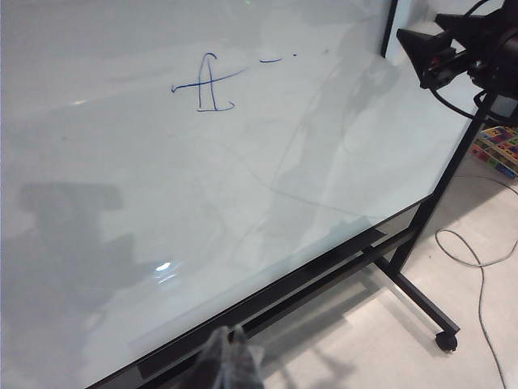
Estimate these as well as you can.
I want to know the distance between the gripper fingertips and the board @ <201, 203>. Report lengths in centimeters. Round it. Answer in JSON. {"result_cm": 38}
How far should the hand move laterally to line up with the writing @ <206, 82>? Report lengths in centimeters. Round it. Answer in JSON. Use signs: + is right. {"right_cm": -5}
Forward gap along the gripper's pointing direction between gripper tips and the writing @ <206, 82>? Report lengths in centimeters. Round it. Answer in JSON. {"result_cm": 31}
